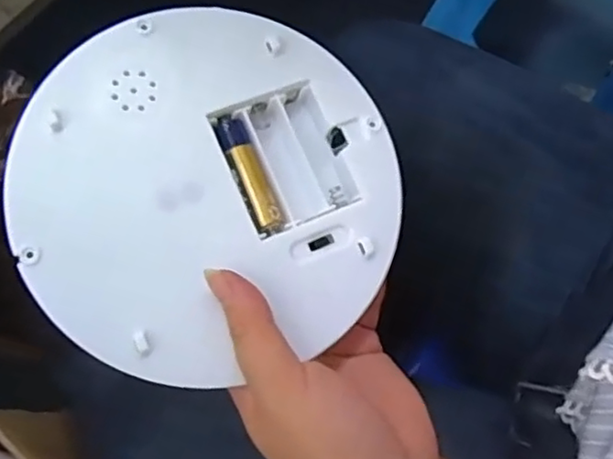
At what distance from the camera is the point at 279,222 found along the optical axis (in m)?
0.257

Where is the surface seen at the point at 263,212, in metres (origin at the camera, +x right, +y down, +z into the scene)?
(-0.018, -0.007, 0.257)

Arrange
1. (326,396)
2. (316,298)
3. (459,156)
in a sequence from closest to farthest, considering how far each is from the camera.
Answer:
1. (326,396)
2. (316,298)
3. (459,156)

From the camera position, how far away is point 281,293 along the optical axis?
24.9 centimetres

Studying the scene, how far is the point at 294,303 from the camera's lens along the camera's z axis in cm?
24.9

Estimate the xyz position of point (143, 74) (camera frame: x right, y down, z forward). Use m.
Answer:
(-0.066, -0.063, 0.256)

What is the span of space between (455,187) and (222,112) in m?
0.236

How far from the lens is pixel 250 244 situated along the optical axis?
25.2 cm

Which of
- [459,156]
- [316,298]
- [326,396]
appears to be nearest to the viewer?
[326,396]

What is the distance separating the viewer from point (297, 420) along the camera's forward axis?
221 millimetres

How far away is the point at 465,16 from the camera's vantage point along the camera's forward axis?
0.905m

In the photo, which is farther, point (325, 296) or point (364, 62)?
point (364, 62)

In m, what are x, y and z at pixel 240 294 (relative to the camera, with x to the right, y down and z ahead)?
(-0.024, 0.024, 0.232)

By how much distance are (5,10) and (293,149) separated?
0.513 ft

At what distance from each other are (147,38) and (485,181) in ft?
0.881

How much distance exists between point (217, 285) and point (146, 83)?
89mm

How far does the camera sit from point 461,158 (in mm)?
448

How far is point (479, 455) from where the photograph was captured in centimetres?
39.3

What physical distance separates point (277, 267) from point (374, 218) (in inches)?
1.78

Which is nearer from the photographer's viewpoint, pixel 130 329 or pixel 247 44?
pixel 130 329

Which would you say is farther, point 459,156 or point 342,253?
point 459,156

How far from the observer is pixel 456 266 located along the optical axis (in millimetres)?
459

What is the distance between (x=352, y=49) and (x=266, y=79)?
9.06 inches
